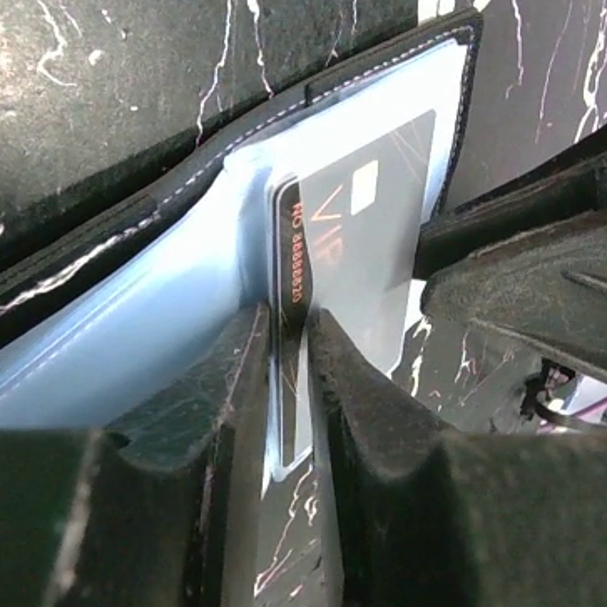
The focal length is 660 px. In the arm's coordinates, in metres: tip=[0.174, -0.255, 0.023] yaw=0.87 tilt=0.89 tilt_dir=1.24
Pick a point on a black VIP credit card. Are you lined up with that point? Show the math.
Black VIP credit card: pixel (346, 219)
Going straight down, the gripper lands at: (288, 323)
Offset right in the picture ≈ 0.016 m
Offset up in the picture ≈ 0.021 m
Picture right, in the arm's axes = (cos(yaw), sin(yaw)) = (cos(0.87), sin(0.87)) = (0.645, 0.764)
Picture up, in the arm's axes = (-sin(yaw), cos(yaw)) = (-0.764, 0.645)
Move = offset right · picture right + offset up · picture up = 0.016 · (0.645, 0.764) + 0.021 · (-0.764, 0.645) = (-0.006, 0.026) m
Goal = tip + move = (0.174, -0.255) + (-0.006, 0.026) = (0.168, -0.229) m
Distance to move = √((-0.006)² + 0.026²) = 0.027 m
Lined up (within 0.02 m)? 0.027 ≥ 0.02, so no
